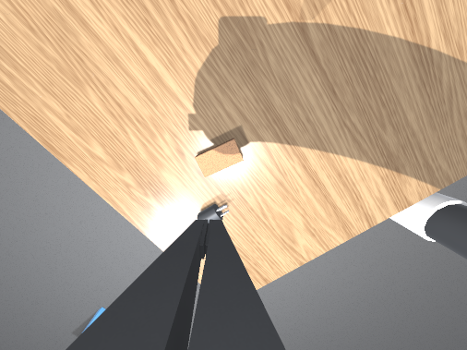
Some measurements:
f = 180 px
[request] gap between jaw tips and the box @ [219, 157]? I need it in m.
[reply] 0.192 meters.
